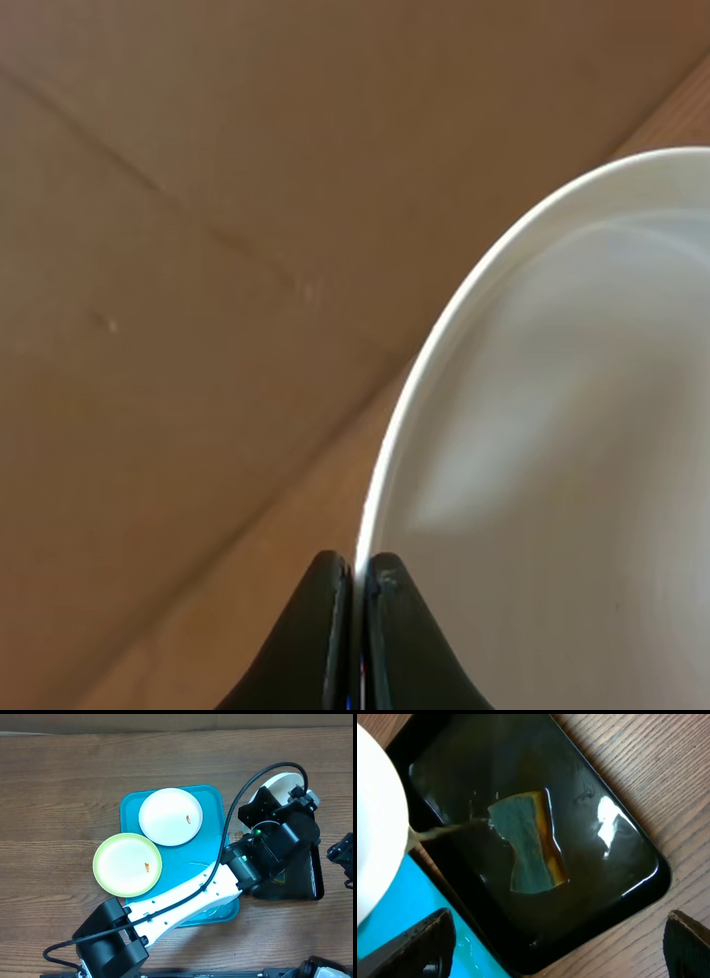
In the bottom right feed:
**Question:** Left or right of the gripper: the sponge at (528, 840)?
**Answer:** left

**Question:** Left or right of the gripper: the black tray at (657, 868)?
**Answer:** right

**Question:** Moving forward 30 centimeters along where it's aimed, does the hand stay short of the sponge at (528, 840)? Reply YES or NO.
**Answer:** NO

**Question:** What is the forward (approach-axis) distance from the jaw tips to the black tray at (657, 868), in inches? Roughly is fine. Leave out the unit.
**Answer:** 6

